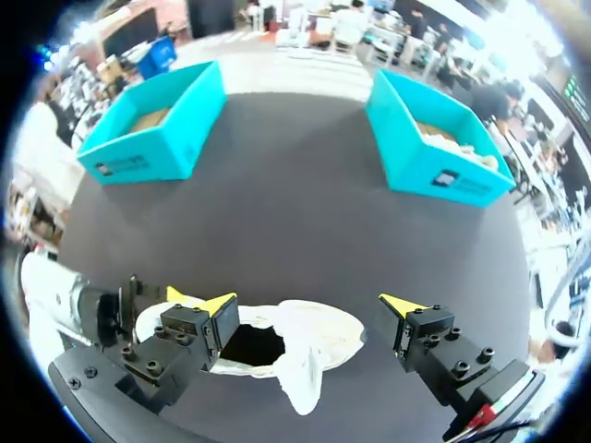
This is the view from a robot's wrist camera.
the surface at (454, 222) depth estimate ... 36.2cm
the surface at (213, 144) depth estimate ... 37.2cm
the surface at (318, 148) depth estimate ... 39.0cm
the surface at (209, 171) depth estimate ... 34.4cm
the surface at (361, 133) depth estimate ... 42.5cm
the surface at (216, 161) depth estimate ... 35.4cm
